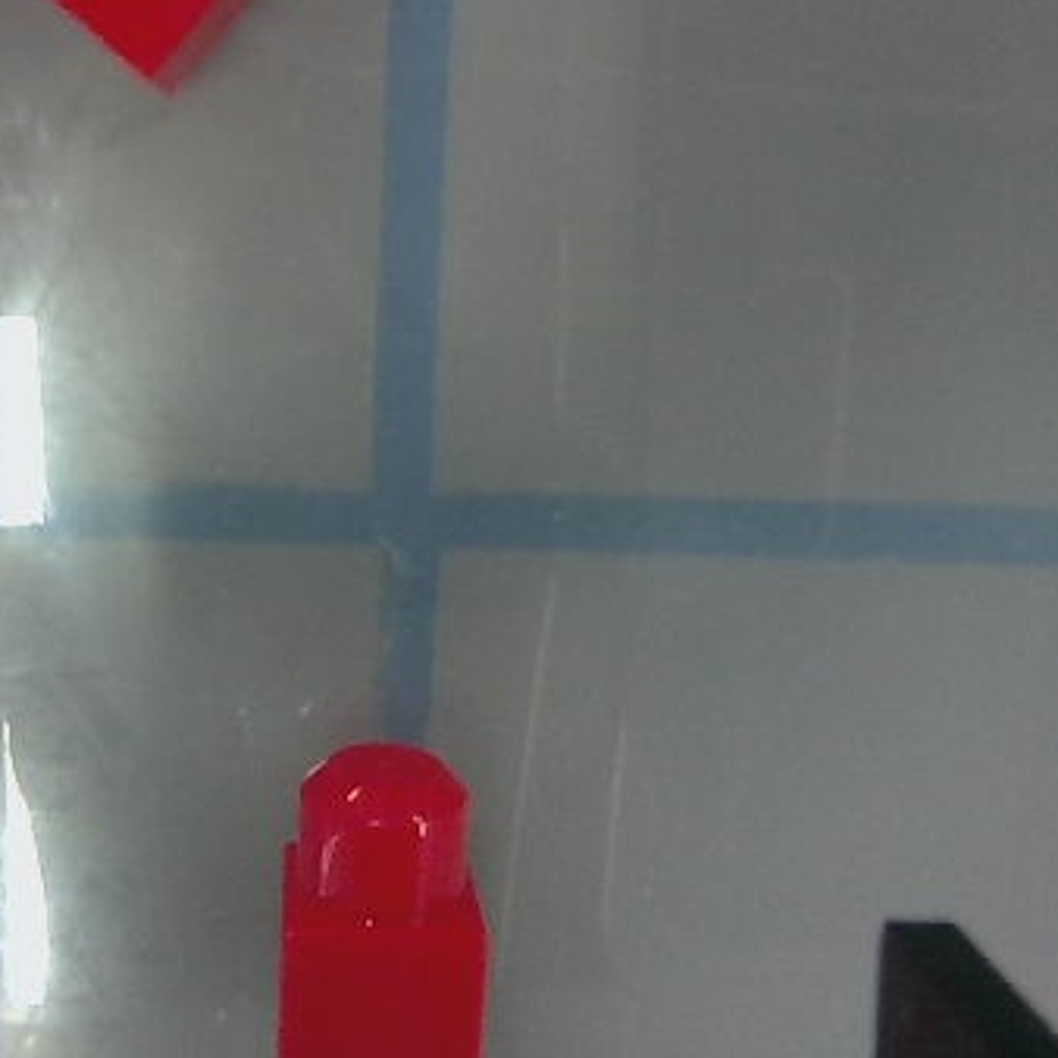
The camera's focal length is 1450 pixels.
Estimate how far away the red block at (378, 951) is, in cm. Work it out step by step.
True span ≈ 3.5 cm
Edges: (283, 948), (489, 955)
Span in pixels = sqrt((489 - 283)^2 + (955 - 948)^2) = 206 px
Distance = focal length * true span / span in pixels = 1450 * 3.5 / 206 = 24.6 cm
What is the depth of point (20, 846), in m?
0.273
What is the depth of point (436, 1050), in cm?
25.0
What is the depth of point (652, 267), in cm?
25.5
